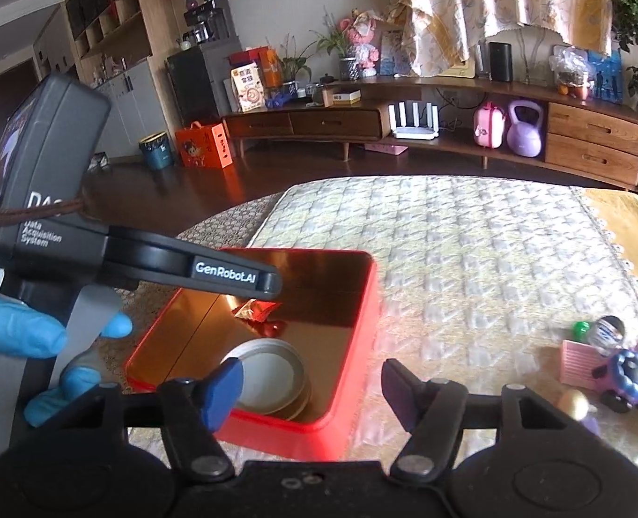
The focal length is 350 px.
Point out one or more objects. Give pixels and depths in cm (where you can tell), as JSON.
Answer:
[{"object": "pink comb", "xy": [579, 365], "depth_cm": 23.2}, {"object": "small bottle", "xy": [602, 332], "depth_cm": 24.4}, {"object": "purple toy car", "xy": [626, 381]}, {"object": "round metal lid", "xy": [270, 381], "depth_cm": 26.8}]

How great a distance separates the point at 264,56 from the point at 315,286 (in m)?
2.238

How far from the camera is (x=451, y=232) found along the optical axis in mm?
436

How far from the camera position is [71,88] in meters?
0.099

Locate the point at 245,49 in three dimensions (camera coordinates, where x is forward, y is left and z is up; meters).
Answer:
(2.184, 0.527, 1.537)

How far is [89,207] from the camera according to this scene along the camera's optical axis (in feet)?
8.084

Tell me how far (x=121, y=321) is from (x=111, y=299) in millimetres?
22

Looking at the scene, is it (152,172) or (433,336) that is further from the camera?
(152,172)

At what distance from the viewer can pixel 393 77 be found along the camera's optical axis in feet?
5.561

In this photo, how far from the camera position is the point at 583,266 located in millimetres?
339

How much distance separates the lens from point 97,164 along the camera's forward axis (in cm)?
368.7

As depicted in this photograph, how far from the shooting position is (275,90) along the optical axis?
216.1cm

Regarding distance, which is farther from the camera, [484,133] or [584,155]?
[484,133]

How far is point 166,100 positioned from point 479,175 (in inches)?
95.56

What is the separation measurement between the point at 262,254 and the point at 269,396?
6.14 inches

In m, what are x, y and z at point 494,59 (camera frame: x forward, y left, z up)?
(1.381, -0.873, 1.017)

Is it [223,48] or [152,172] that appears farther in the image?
[152,172]

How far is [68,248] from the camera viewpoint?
111 millimetres
